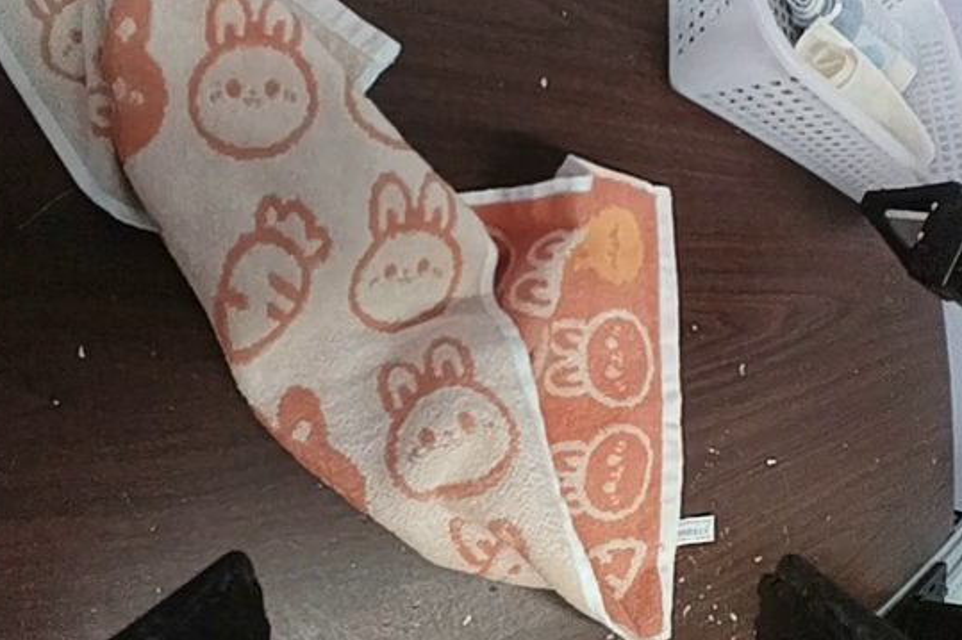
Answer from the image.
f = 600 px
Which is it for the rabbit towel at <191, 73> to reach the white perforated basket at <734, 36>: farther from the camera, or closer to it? Farther
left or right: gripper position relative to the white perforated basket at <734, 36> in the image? Left
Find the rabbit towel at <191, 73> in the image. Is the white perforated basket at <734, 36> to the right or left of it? Right
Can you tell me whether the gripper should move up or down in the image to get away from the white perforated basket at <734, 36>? Down
